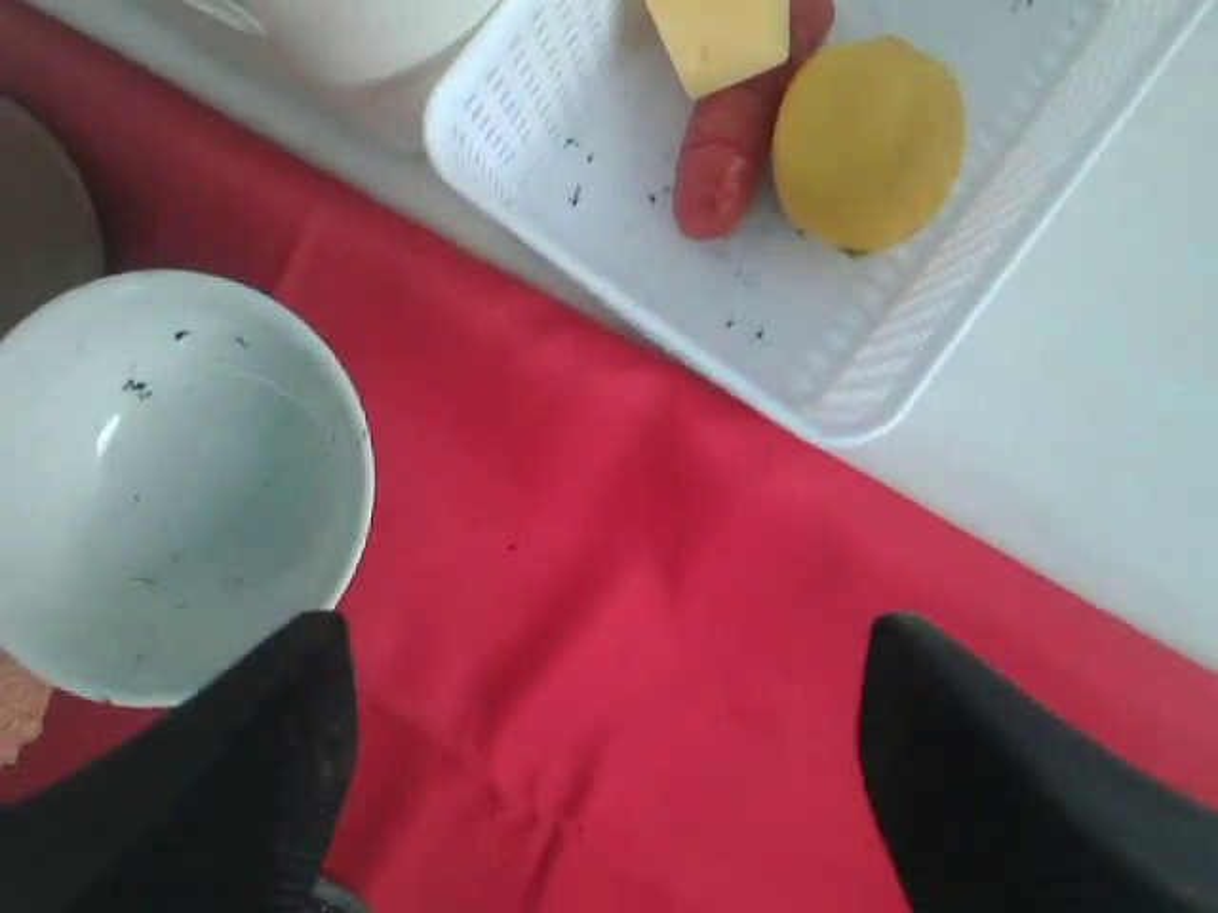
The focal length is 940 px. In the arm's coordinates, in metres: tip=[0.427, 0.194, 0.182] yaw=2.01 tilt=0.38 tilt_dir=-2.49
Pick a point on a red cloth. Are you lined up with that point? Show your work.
Red cloth: pixel (619, 590)
Where the gripper would land: (646, 526)
Error right in the image ≈ -0.008 m
Error up in the image ≈ -0.022 m
Image right, in the arm's axes = (cos(yaw), sin(yaw)) = (cos(2.01), sin(2.01)) = (-0.425, 0.905)
Image up, in the arm's axes = (-sin(yaw), cos(yaw)) = (-0.905, -0.425)
Move = error right * image right + error up * image up = -0.008 * (-0.425, 0.905) + (-0.022) * (-0.905, -0.425) = (0.023, 0.002) m
Goal = tip + move = (0.427, 0.194) + (0.023, 0.002) = (0.450, 0.196) m
Distance to move = sqrt(0.023^2 + 0.002^2) = 0.023 m
Lined up (within 0.02 m)? 0.023 >= 0.02, so no
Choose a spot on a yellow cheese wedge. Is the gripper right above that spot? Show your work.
Yellow cheese wedge: pixel (720, 42)
Where the gripper would land: (646, 526)
Error right in the image ≈ 0.021 m
Error up in the image ≈ 0.149 m
Image right, in the arm's axes = (cos(yaw), sin(yaw)) = (cos(2.01), sin(2.01)) = (-0.425, 0.905)
Image up, in the arm's axes = (-sin(yaw), cos(yaw)) = (-0.905, -0.425)
Move = error right * image right + error up * image up = 0.021 * (-0.425, 0.905) + 0.149 * (-0.905, -0.425) = (-0.144, -0.044) m
Goal = tip + move = (0.427, 0.194) + (-0.144, -0.044) = (0.283, 0.150) m
Distance to move = sqrt((-0.144)^2 + (-0.044)^2) = 0.151 m
Lined up (within 0.02 m)? 0.151 >= 0.02, so no
